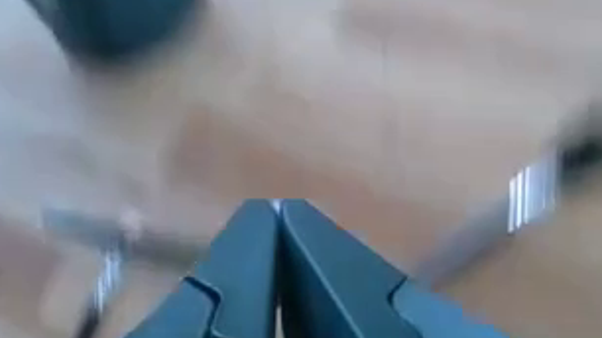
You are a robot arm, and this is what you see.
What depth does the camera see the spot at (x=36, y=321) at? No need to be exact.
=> ~258 millimeters
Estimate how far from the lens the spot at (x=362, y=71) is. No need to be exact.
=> ~279 millimeters
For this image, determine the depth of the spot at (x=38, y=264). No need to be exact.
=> ~268 millimeters
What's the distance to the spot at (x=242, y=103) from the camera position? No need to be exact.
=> ~283 millimeters
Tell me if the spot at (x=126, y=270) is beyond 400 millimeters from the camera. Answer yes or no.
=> No
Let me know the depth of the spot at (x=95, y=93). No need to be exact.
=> ~300 millimeters
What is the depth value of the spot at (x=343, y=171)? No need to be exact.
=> ~262 millimeters
